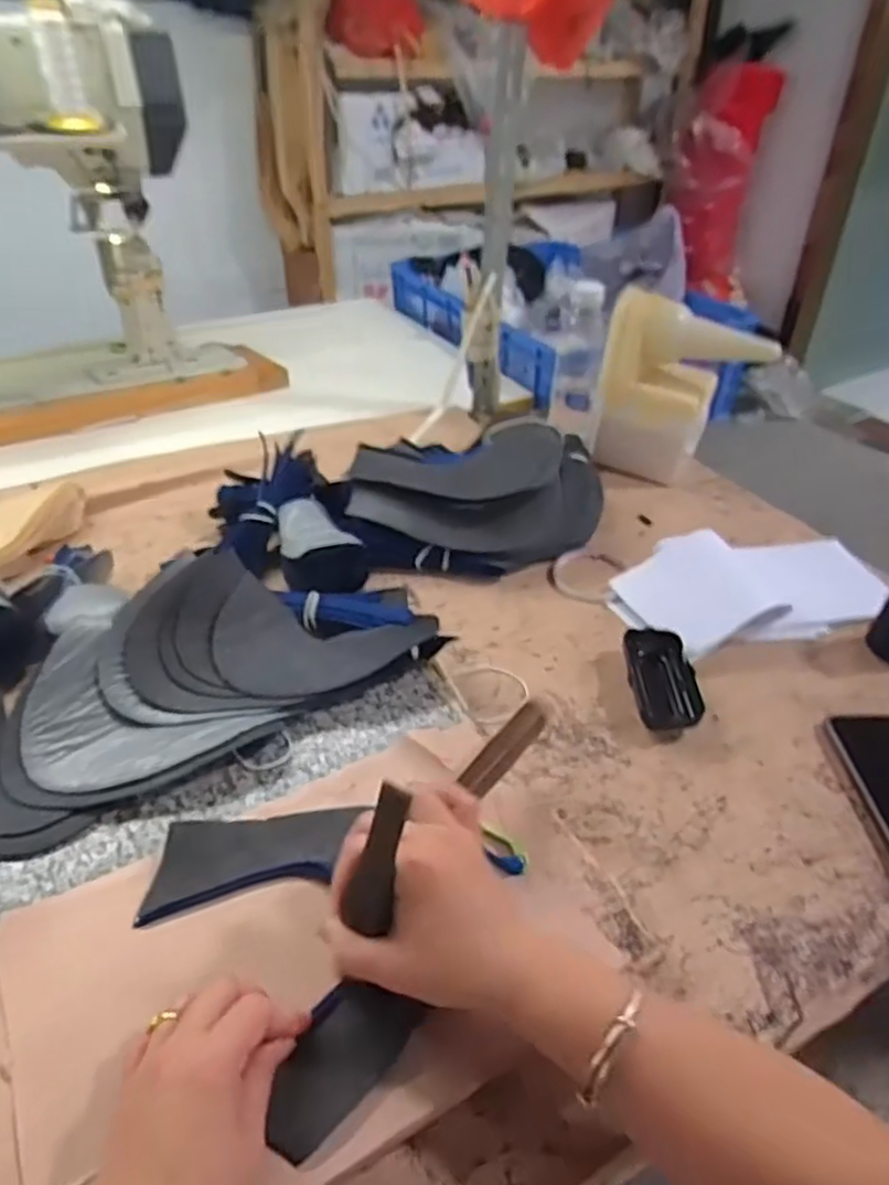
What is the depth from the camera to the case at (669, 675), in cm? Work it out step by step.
Opposite edges: (645, 628), (680, 733)
Physical size across the view ≈ 9.6 cm
Size in pixels = √((680 - 645)² + (733 - 628)²) = 111 px
Focal length ≈ 740 px
Depth = focal length × physical size / size in pixels = 740 × 9.6 / 111 = 64.0 cm
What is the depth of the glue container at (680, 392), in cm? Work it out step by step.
Opposite edges: (680, 302), (611, 470)
Physical size across the view ≈ 21.7 cm
Size in pixels = √((680 - 611)² + (470 - 302)²) = 182 px
Depth = focal length × physical size / size in pixels = 740 × 21.7 / 182 = 88.2 cm
